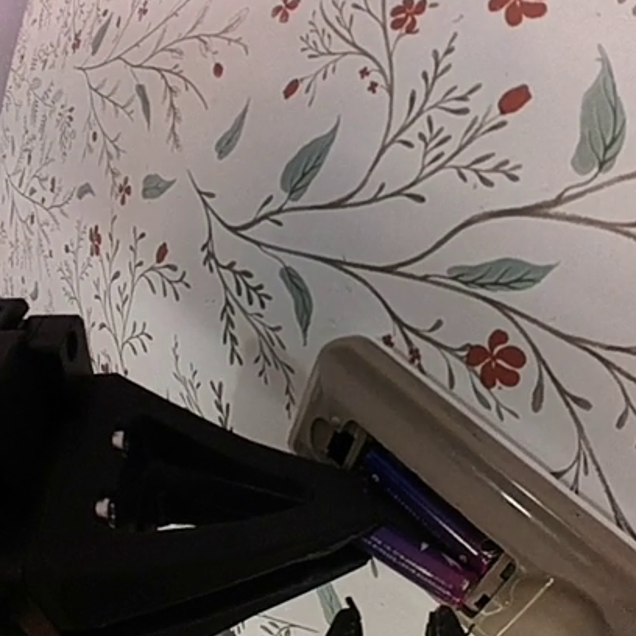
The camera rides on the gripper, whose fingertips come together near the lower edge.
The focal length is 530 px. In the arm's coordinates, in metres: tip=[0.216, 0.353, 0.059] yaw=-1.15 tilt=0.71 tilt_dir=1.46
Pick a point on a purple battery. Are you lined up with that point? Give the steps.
Purple battery: pixel (449, 529)
Where the gripper would land if it went straight down: (471, 564)
Gap right in the image ~ -0.007 m
Gap up in the image ~ 0.007 m
Image right, in the arm's axes = (cos(yaw), sin(yaw)) = (cos(-1.15), sin(-1.15)) = (0.408, -0.913)
Image up, in the arm's axes = (-sin(yaw), cos(yaw)) = (0.913, 0.408)
Move = gap right * image right + gap up * image up = -0.007 * (0.408, -0.913) + 0.007 * (0.913, 0.408) = (0.004, 0.009) m
New position = tip + move = (0.216, 0.353) + (0.004, 0.009) = (0.220, 0.362) m
Length of the move = sqrt(0.004**2 + 0.009**2) = 0.010 m
Lined up (within 0.02 m)? 0.010 < 0.02, so yes
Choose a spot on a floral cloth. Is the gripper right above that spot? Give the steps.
Floral cloth: pixel (594, 201)
Where the gripper would land if it went straight down: (471, 564)
Gap right in the image ~ 0.022 m
Gap up in the image ~ 0.084 m
Image right, in the arm's axes = (cos(yaw), sin(yaw)) = (cos(-1.15), sin(-1.15)) = (0.408, -0.913)
Image up, in the arm's axes = (-sin(yaw), cos(yaw)) = (0.913, 0.408)
Move = gap right * image right + gap up * image up = 0.022 * (0.408, -0.913) + 0.084 * (0.913, 0.408) = (0.086, 0.014) m
New position = tip + move = (0.216, 0.353) + (0.086, 0.014) = (0.302, 0.367) m
Length of the move = sqrt(0.086**2 + 0.014**2) = 0.087 m
Lined up (within 0.02 m)? 0.087 >= 0.02, so no
